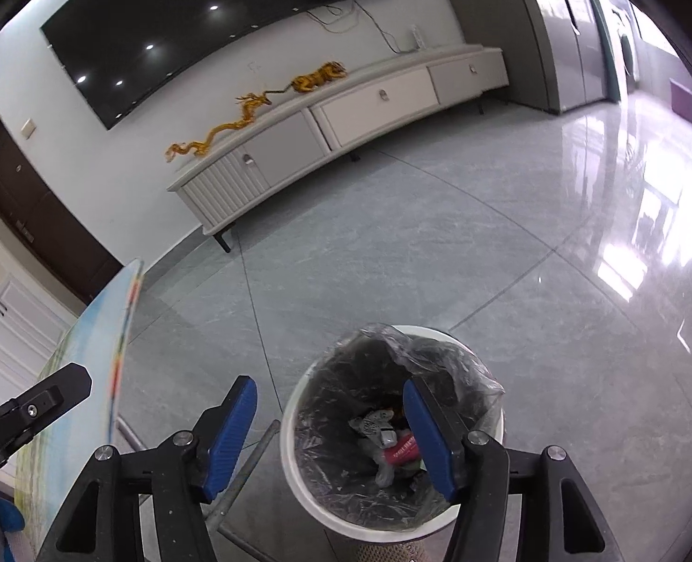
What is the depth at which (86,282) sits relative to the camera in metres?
1.684

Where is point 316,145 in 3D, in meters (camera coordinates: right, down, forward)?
(-0.115, -0.563, 1.093)

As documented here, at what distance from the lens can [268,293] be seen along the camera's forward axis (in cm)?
91.3

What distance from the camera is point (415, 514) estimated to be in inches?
7.76

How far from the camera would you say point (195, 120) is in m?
1.039

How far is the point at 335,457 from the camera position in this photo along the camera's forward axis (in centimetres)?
30.9

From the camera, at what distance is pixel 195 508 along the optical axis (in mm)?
46

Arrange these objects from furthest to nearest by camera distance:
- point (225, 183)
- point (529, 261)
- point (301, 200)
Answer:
point (301, 200), point (225, 183), point (529, 261)

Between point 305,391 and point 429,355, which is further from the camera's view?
point 305,391

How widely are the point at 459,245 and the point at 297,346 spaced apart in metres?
0.515

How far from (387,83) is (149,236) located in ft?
4.538

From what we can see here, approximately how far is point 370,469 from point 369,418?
0.246ft

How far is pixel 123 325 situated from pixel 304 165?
1.040 metres

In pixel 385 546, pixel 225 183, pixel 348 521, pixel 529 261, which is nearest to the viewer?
pixel 348 521

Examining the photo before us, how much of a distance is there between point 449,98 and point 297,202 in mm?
922

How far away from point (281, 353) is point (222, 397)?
22.1cm

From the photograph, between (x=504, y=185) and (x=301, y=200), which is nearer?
(x=504, y=185)

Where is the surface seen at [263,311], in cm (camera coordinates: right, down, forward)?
(-25.6, 9.2, 86.5)

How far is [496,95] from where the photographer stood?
132.8 cm

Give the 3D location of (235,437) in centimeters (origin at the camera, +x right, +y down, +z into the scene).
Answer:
(-3.7, 5.2, 8.1)

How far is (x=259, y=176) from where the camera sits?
1071 millimetres

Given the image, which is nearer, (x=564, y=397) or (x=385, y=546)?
(x=385, y=546)

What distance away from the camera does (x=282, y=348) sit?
2.427 ft
